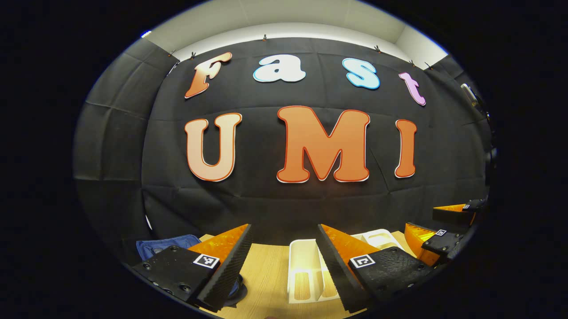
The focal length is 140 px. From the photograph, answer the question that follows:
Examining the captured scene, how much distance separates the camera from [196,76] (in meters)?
0.535

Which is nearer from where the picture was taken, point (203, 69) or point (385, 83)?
point (385, 83)

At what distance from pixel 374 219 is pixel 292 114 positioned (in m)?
0.666

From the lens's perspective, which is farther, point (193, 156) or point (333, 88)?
point (193, 156)

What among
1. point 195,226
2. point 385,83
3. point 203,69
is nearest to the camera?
point 385,83

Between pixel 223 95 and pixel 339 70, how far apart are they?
542 mm

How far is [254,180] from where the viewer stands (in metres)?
0.549

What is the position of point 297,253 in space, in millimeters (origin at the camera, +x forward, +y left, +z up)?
(409, -52, -363)

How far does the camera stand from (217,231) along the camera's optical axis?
2.118ft

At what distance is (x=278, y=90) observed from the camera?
50.3cm

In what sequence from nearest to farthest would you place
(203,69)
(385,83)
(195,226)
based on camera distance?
1. (385,83)
2. (203,69)
3. (195,226)

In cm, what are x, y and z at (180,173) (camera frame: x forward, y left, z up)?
(58.6, 52.2, -6.0)

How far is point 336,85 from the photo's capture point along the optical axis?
0.482m

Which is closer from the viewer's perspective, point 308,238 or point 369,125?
point 369,125

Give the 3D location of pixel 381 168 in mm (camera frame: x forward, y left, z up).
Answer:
(501, -417, -25)

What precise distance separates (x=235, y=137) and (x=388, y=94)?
734 millimetres

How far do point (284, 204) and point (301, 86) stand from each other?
555mm

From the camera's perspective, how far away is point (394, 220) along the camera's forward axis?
539 millimetres

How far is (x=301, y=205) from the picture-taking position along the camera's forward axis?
1.814 ft

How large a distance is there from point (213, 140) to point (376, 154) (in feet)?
2.271

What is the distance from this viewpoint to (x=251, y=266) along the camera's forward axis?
433 millimetres

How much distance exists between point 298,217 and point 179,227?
0.719m

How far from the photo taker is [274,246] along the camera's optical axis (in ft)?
2.000
